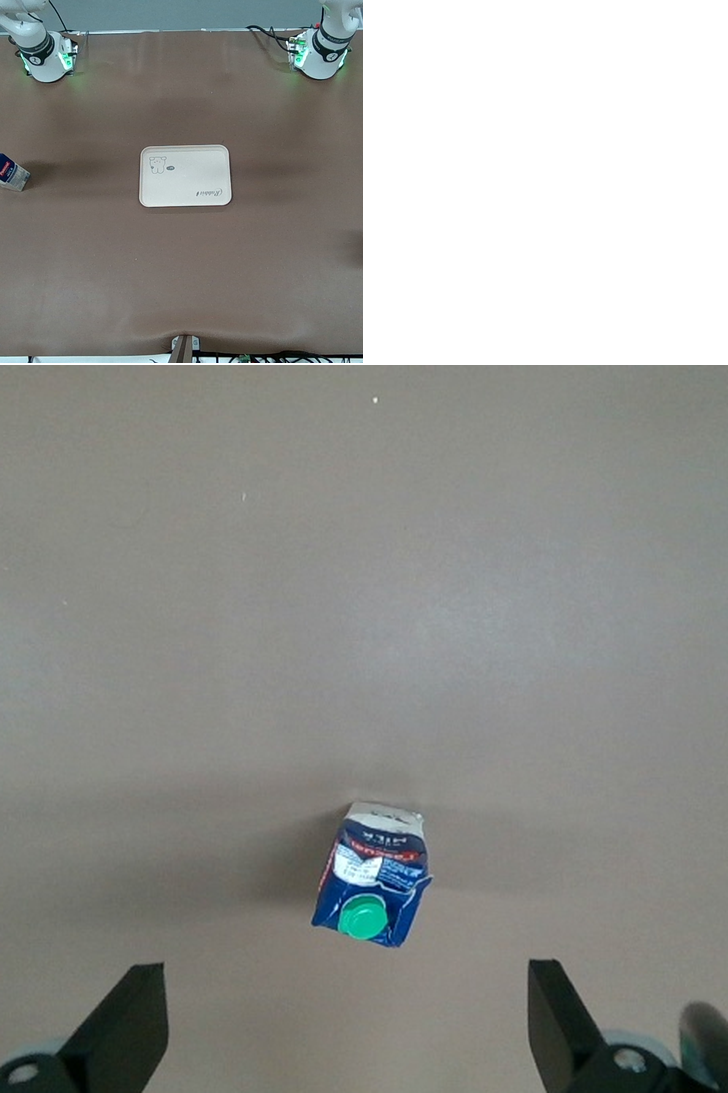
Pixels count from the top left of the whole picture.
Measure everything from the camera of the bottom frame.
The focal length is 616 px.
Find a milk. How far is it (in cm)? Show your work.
Position in the image: (376, 889)
Endpoints: (329, 857), (424, 888)
Apparent size = √((424 - 329)² + (888 - 857)²) = 100 px
Actual size ≈ 7.0 cm
Distance = focal length × actual size / apparent size = 616 × 7.0 / 100 = 43.1 cm
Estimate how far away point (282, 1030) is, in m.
0.645
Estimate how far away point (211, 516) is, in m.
0.591
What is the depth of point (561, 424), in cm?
58.7
